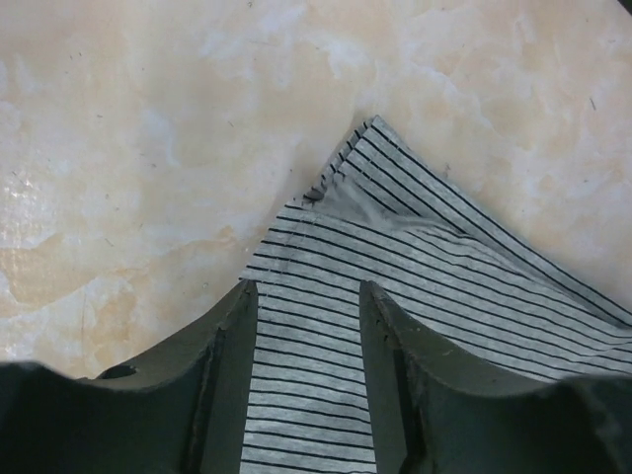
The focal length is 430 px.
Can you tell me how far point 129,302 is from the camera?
0.612 feet

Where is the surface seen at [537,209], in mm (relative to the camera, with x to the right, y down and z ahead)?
(116, -14, 225)

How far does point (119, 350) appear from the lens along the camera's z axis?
0.19 m

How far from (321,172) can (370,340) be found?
0.09m

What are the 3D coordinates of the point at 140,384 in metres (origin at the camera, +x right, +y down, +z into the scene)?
(-0.026, 0.022, 0.062)

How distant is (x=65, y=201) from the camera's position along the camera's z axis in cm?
17.6

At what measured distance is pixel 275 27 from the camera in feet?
0.61

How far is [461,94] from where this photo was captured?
208 mm

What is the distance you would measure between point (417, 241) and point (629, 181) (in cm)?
12.9

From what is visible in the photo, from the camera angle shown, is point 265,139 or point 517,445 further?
point 265,139

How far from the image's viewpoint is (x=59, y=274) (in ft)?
0.59

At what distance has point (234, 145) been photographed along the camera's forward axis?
7.40 inches

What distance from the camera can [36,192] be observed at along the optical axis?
0.17 m

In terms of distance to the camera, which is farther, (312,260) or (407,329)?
(312,260)

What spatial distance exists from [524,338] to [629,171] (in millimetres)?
108

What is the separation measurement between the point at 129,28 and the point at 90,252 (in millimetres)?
95

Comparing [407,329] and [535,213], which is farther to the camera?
[535,213]

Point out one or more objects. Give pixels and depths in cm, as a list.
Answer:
- striped underwear (434, 267): 21.6 cm
